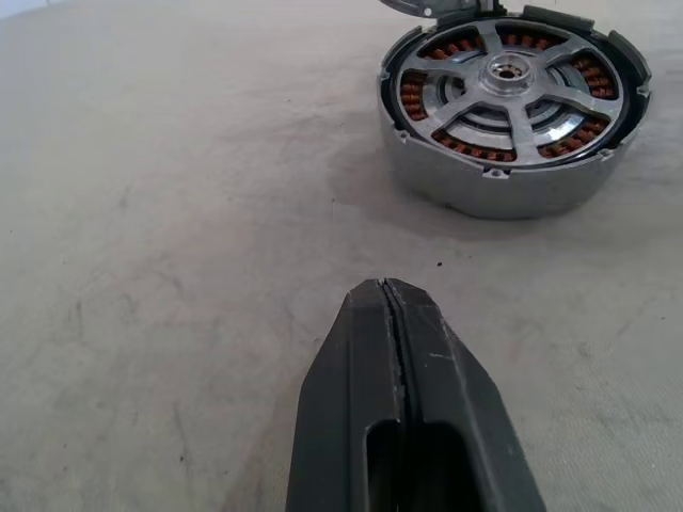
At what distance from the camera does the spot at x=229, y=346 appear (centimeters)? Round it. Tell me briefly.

10 cm.

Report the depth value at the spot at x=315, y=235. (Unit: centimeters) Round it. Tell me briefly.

Roughly 13 cm.

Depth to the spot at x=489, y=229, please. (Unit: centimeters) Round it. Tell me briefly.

Its depth is about 12 cm.

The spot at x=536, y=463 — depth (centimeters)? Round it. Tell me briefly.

Around 8 cm.

